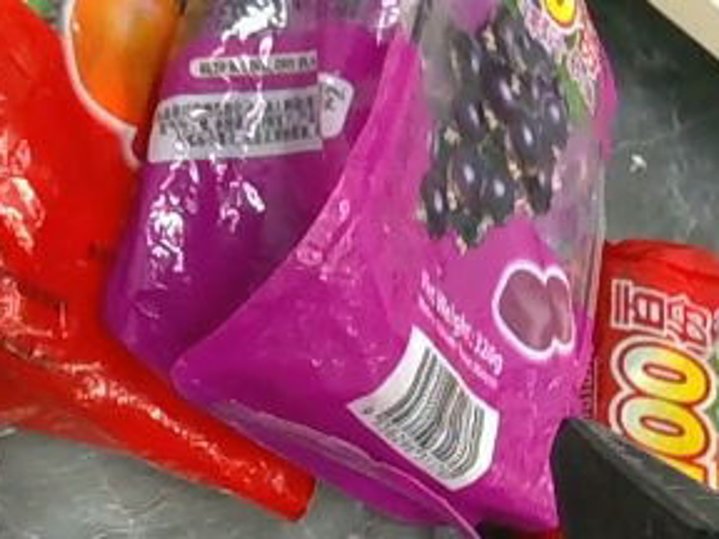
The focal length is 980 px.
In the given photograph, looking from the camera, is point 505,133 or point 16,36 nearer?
point 16,36

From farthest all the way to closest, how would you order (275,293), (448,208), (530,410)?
(530,410) > (448,208) > (275,293)

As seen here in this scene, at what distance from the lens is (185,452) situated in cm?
21.0

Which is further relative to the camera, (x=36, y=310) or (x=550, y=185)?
(x=550, y=185)

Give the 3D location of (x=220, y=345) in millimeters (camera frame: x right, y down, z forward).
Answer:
(-24, 13, 169)

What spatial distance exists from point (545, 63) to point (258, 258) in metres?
0.107

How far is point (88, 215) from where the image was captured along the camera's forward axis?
0.629ft

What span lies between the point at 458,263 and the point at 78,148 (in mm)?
85

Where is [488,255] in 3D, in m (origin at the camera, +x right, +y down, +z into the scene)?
(0.029, -0.003, 0.229)

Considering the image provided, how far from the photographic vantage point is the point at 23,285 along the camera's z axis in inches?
7.05

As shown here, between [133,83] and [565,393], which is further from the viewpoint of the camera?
[565,393]

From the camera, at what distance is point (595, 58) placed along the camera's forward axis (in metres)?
0.289

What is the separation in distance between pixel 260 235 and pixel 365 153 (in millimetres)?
28

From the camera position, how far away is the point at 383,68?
186 millimetres

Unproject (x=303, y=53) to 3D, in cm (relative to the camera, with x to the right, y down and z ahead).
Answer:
(-1.1, -4.2, 19.4)

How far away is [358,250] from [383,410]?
3.6 centimetres

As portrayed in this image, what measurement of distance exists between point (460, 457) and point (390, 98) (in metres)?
0.080

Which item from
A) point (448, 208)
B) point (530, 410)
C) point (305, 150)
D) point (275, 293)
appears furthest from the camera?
point (530, 410)

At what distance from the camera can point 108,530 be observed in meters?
0.225

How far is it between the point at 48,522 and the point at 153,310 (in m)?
0.064

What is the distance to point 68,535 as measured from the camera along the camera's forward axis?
21.8 cm

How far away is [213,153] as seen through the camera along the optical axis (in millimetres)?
194

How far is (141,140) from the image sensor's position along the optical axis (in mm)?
204
